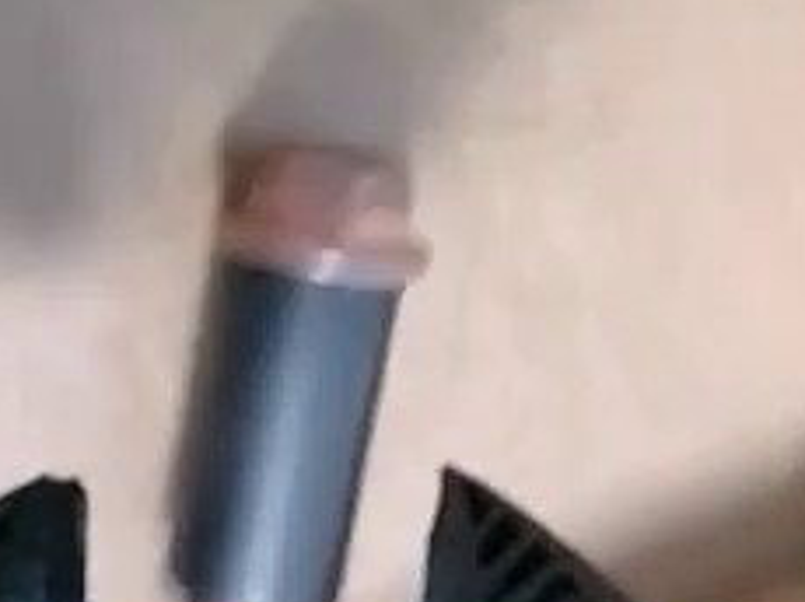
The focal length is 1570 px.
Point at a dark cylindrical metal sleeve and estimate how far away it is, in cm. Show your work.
Pixel: (292, 348)
Edge pixels: (199, 435), (361, 463)
Apparent size = √((361 − 199)² + (463 − 435)²) = 164 px
Real size ≈ 1.8 cm
Depth = focal length × real size / apparent size = 1570 × 1.8 / 164 = 17.2 cm
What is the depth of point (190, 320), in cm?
16.9
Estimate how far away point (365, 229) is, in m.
0.165
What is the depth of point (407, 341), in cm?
18.4
